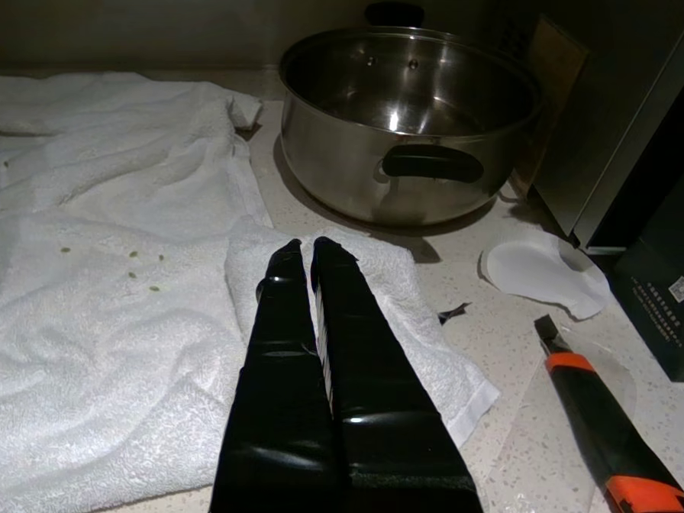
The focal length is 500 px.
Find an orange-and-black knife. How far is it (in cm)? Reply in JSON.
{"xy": [610, 443], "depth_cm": 31.1}
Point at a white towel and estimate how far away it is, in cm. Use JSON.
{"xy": [91, 321], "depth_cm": 37.9}
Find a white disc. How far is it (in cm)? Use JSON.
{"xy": [541, 270], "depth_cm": 43.6}
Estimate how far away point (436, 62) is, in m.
0.557
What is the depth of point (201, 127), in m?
0.569
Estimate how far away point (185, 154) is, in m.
0.540
